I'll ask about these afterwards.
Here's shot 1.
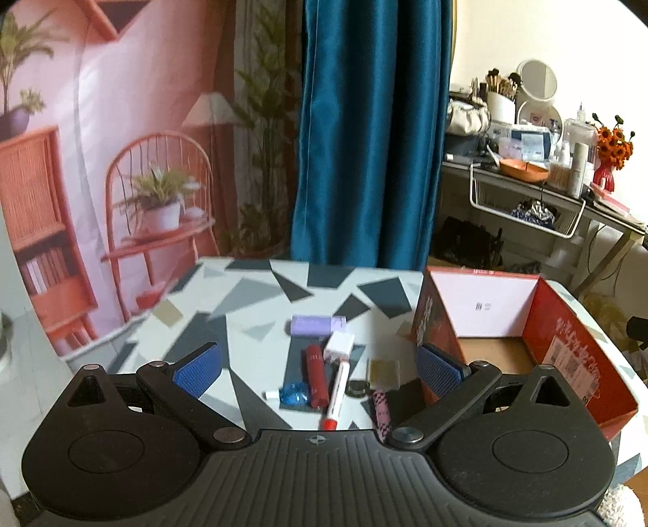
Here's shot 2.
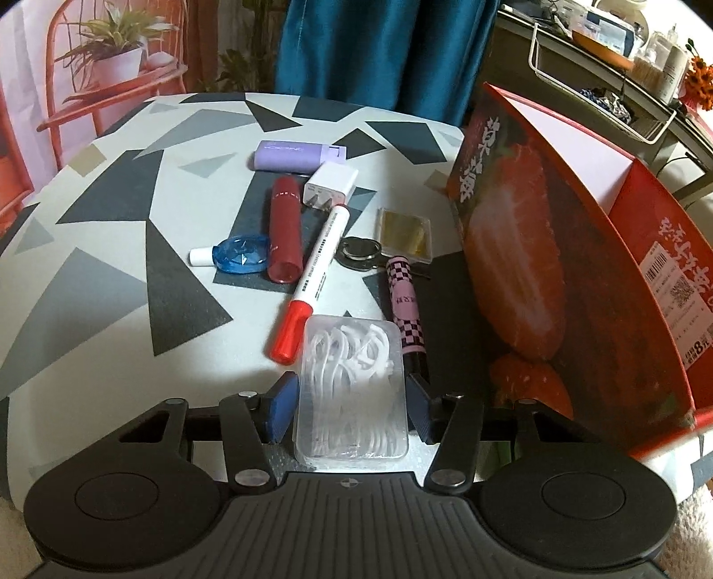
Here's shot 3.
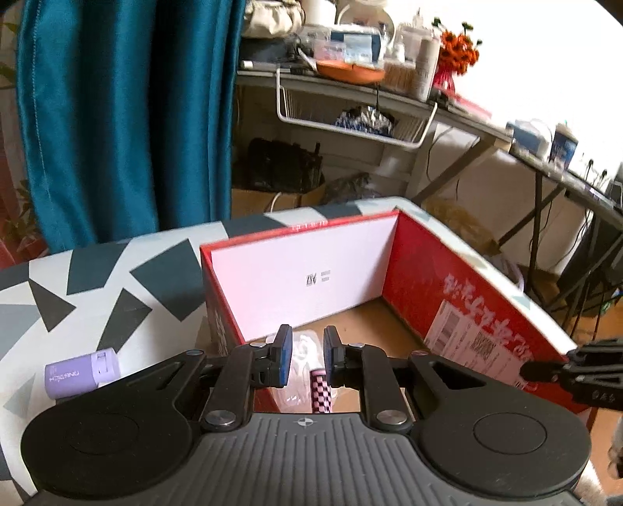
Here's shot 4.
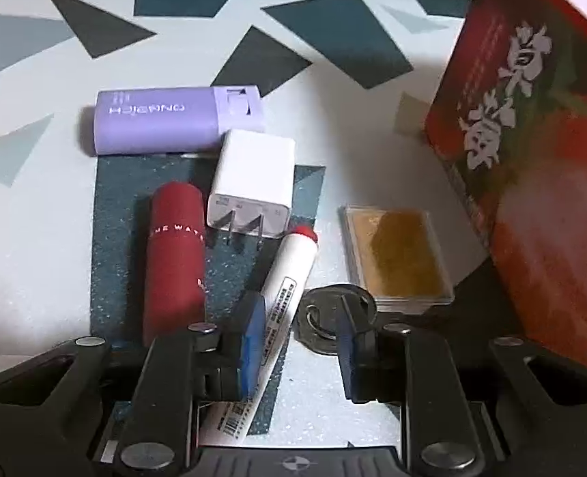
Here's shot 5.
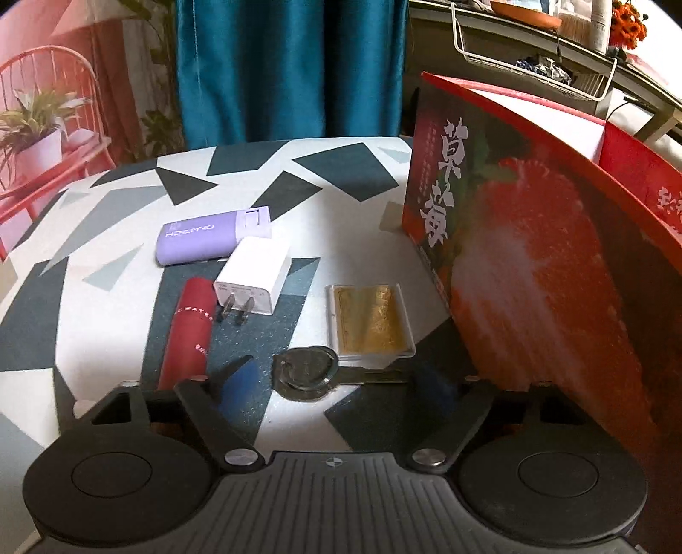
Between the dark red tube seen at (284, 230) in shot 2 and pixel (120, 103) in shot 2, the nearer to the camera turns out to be the dark red tube seen at (284, 230) in shot 2.
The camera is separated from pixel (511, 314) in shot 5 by 0.12 meters.
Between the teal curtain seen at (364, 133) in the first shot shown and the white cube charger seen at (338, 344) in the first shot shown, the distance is 0.39 meters.
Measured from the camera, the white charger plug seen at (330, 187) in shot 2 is 0.25 meters away.
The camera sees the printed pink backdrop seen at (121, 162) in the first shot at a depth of 0.71 meters.
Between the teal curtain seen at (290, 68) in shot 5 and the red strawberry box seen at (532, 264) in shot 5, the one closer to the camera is the red strawberry box.
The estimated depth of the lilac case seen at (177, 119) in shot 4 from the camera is 0.24 meters.
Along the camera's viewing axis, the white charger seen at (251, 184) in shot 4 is 0.22 meters out.
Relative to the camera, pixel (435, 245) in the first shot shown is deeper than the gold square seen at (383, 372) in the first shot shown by 0.68 meters.
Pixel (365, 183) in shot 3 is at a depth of 1.18 meters.
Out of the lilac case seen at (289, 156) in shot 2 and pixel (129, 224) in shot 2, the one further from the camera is the lilac case seen at (289, 156) in shot 2.
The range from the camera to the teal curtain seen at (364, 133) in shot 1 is 0.54 meters.
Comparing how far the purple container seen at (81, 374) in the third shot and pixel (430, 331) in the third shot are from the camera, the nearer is the purple container seen at (81, 374) in the third shot.
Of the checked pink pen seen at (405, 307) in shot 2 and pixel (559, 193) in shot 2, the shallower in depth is pixel (559, 193) in shot 2.
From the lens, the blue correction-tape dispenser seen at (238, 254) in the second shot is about 0.21 meters away.
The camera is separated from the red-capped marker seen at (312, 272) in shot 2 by 0.21 meters.
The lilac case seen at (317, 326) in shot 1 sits 0.46 meters from the camera.
